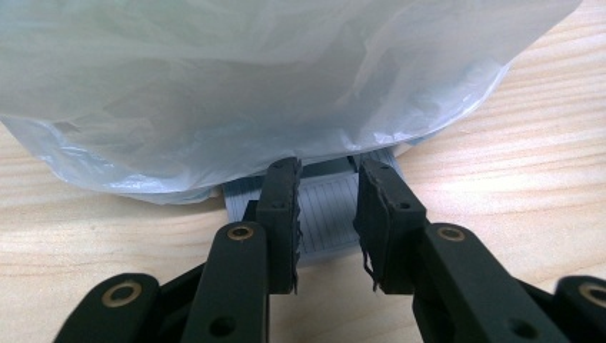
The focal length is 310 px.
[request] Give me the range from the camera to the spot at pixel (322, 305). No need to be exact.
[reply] Approximately 103 mm
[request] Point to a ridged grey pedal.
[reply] (325, 207)
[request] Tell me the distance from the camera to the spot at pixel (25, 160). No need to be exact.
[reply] Approximately 143 mm
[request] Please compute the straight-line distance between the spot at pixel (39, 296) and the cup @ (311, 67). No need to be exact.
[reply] I'd need a view that shows the cup, and this one doesn't.
